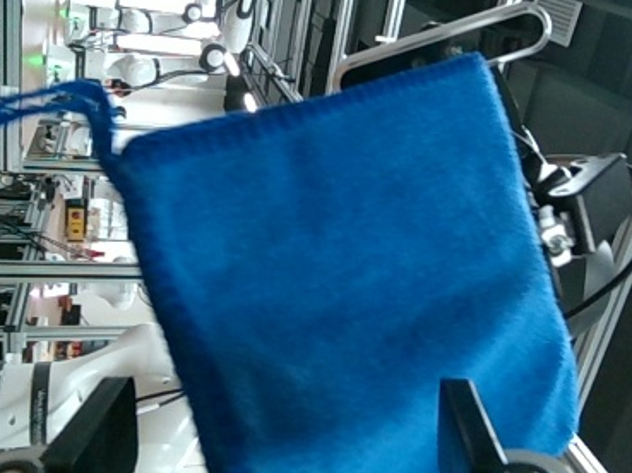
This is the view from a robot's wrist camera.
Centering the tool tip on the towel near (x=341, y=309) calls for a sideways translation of 13 millimeters right.
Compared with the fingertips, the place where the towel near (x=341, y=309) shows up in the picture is higher.
